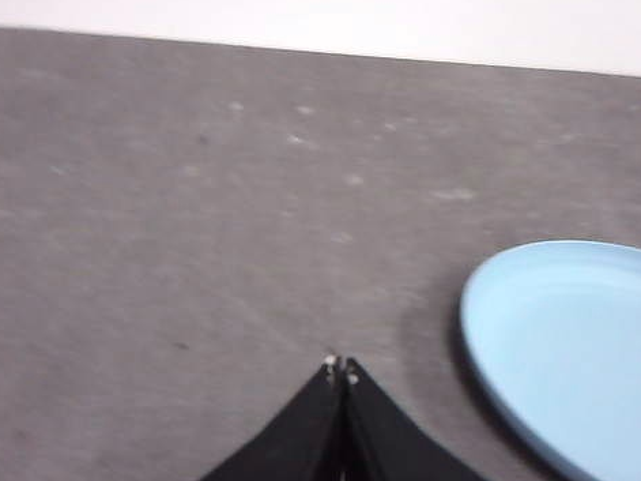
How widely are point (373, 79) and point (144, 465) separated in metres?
0.550

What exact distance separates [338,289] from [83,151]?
0.773ft

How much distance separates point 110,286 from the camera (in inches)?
13.28

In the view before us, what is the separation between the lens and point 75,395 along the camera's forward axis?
27.2cm

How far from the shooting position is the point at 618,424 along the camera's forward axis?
0.940 ft

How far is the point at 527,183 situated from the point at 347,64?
30.9cm

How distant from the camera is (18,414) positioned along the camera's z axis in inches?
10.25

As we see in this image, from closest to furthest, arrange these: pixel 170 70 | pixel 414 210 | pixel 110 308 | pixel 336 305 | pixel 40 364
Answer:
1. pixel 40 364
2. pixel 110 308
3. pixel 336 305
4. pixel 414 210
5. pixel 170 70

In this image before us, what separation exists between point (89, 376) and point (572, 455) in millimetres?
218

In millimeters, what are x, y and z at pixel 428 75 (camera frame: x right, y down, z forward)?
(129, -197, 741)

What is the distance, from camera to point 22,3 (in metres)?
0.699

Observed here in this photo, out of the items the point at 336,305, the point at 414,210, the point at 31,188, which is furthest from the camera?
the point at 414,210

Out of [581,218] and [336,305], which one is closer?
[336,305]

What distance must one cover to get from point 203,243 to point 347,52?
47.2 centimetres

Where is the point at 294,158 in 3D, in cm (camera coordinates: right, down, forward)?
(-2.1, -6.6, 50.4)

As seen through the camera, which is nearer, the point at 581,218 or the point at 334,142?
the point at 581,218

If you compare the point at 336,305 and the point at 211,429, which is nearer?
the point at 211,429

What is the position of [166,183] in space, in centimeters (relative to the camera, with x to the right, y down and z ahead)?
(-10.9, -4.0, 44.2)

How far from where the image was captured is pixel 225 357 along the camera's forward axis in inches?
11.85

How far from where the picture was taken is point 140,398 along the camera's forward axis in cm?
27.4

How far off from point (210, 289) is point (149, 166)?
0.156m

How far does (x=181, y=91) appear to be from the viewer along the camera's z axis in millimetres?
600

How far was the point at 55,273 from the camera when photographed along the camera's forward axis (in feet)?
1.124
